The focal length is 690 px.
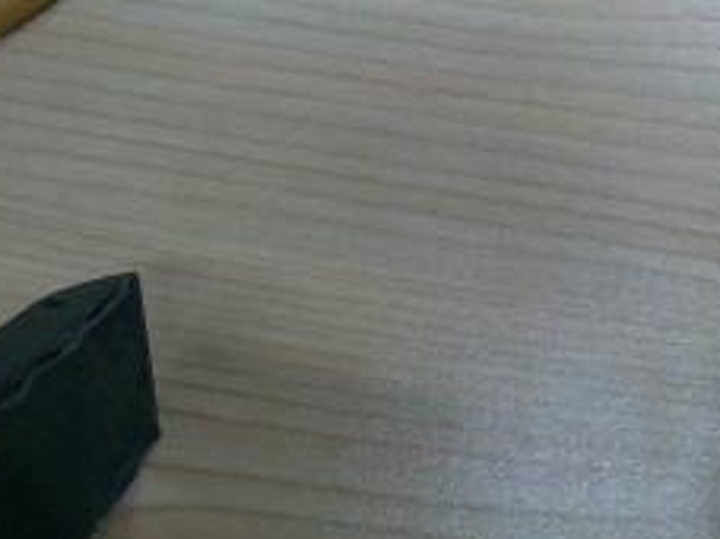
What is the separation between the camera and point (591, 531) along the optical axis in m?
0.11

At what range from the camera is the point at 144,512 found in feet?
0.34

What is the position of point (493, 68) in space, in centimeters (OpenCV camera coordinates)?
(2.7, -4.1, 13.7)

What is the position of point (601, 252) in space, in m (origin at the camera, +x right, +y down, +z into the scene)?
(0.044, -0.003, 0.122)

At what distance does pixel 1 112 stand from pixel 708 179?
14.1cm

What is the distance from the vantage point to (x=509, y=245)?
0.12 meters

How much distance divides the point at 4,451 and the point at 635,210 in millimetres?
106

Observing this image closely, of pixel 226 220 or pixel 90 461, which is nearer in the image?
pixel 90 461

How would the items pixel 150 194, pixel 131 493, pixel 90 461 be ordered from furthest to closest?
1. pixel 150 194
2. pixel 131 493
3. pixel 90 461

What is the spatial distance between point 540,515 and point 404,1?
104mm

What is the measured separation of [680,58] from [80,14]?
0.13m

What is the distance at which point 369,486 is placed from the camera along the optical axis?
0.11 metres

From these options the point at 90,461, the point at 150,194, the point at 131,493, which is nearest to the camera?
the point at 90,461

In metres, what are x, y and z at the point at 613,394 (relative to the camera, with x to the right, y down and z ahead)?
(0.043, 0.021, 0.114)

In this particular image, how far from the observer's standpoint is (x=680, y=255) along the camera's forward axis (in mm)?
121

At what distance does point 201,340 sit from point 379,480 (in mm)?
39

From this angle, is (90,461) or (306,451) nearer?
(90,461)

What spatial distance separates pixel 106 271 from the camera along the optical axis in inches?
5.13

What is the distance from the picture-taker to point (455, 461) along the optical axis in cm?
11.1

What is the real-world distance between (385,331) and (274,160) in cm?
4.0

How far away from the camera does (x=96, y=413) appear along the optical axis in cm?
7.9

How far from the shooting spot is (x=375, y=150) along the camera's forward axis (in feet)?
0.43
